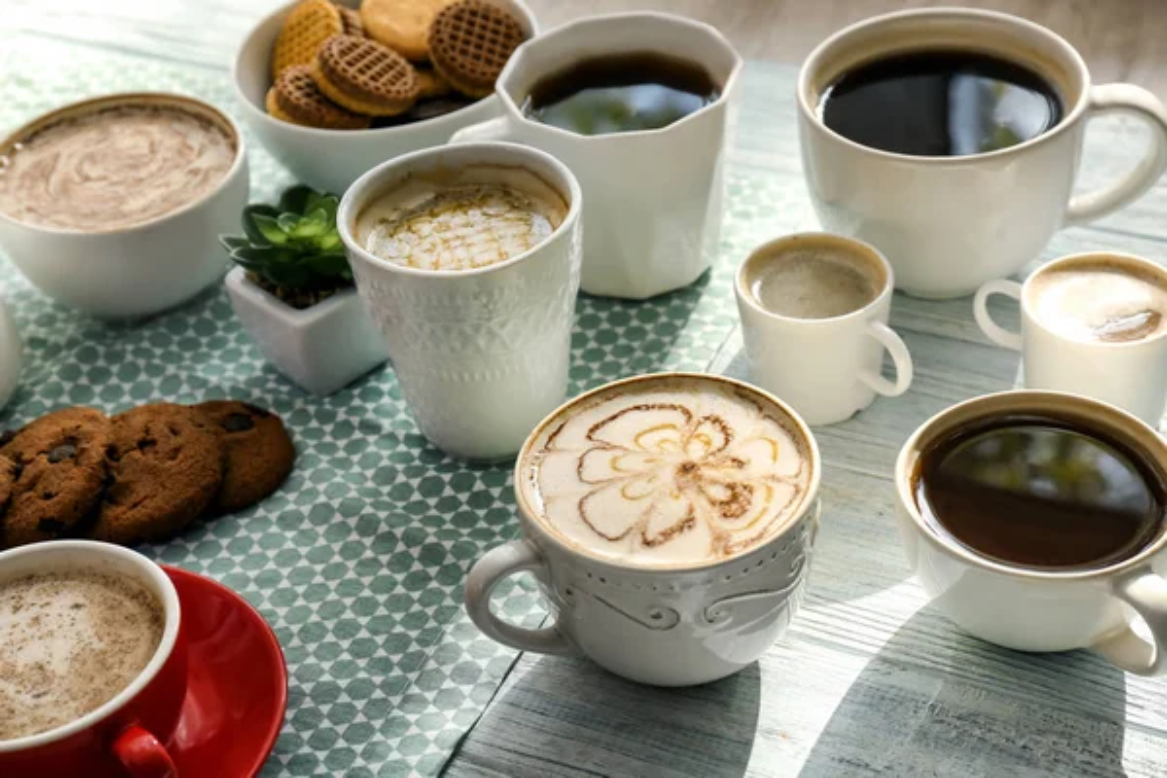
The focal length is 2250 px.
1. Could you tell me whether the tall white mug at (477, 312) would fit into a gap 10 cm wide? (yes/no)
yes
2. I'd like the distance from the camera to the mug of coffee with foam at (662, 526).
The camera is 71.7 cm from the mug of coffee with foam at (662, 526).
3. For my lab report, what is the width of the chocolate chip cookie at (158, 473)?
About 5.5 cm.
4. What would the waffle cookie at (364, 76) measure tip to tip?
I'd say 4.6 cm.
